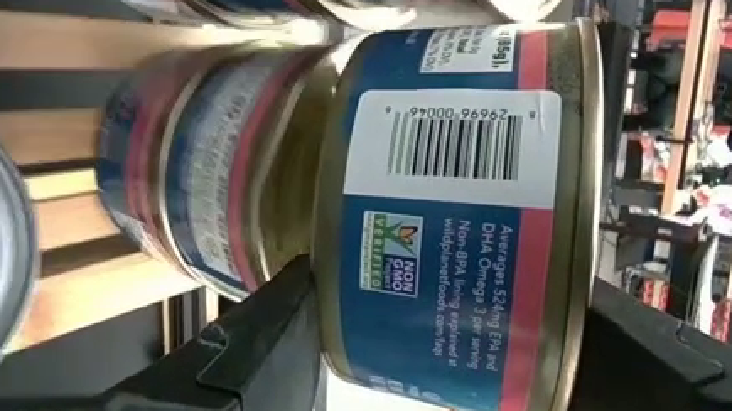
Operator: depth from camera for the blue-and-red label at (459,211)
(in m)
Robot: I'd say 0.086 meters.
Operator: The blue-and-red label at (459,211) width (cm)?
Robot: It measures about 3.8 centimeters.
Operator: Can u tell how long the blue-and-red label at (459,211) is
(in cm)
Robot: My estimate is 6.8 centimeters.
